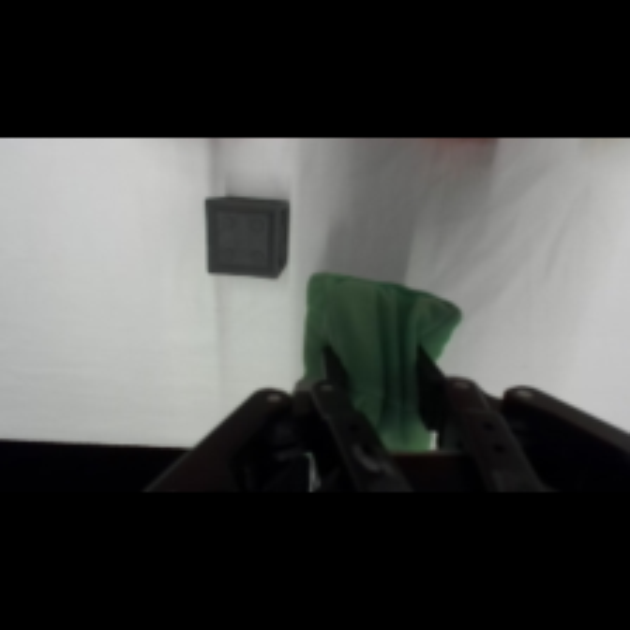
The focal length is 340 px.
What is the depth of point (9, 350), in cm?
36.4
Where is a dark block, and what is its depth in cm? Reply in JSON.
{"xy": [246, 237], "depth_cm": 25.8}
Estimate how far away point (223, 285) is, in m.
0.32
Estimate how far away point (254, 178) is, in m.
0.29
